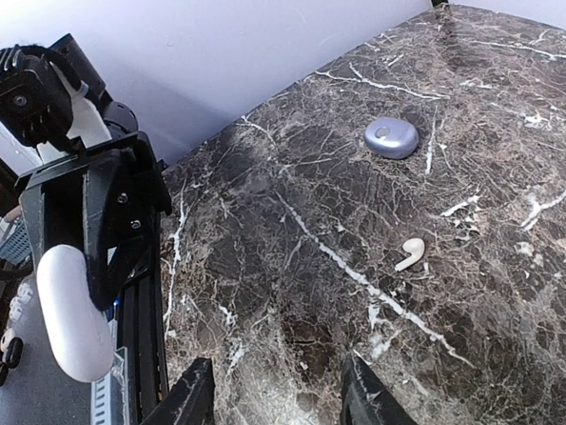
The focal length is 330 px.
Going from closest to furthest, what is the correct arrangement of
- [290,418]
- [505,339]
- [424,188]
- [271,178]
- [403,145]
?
[505,339] → [290,418] → [424,188] → [403,145] → [271,178]

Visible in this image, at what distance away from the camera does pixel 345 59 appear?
55.1 cm

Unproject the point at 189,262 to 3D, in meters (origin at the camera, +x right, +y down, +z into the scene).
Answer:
(-0.112, 0.060, 0.380)

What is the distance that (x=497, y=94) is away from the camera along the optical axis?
0.31m

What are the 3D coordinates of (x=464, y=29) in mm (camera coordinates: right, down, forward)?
(313, -311, 438)

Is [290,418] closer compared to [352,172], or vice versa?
[290,418]

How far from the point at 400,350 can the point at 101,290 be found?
0.19 m

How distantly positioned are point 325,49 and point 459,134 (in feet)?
1.34

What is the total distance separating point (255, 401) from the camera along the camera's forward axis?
22.9 cm

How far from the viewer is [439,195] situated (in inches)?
10.77

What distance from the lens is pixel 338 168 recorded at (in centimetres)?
36.3

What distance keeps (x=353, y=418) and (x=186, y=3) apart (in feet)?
2.03

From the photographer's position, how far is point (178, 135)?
0.62 meters

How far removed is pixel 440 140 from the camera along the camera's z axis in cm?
31.4

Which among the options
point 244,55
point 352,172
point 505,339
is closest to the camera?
point 505,339

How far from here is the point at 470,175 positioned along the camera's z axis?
26.9cm

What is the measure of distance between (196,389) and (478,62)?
19.18 inches

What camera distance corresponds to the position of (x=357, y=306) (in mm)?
247

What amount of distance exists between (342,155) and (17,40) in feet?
1.99

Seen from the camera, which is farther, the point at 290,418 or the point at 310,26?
the point at 310,26

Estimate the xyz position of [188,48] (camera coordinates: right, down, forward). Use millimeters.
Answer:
(-172, -301, 531)

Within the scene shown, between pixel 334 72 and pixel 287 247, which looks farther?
pixel 334 72

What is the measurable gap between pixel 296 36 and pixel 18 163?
634 mm
